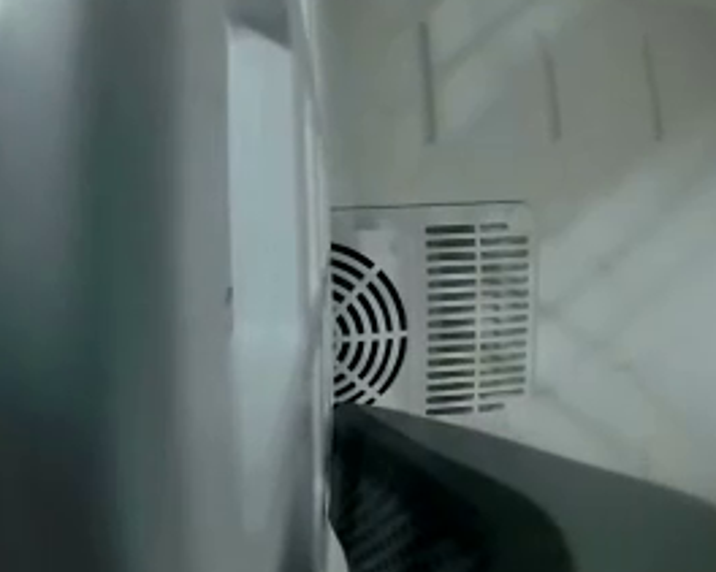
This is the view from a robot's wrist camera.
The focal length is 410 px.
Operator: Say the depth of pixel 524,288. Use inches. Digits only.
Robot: 7.5
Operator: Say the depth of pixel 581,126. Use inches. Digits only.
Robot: 7.1
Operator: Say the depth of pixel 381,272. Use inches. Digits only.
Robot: 7.1
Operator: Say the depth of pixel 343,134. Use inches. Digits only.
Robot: 6.7
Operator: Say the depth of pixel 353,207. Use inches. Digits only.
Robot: 6.9
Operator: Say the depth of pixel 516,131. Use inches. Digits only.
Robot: 7.0
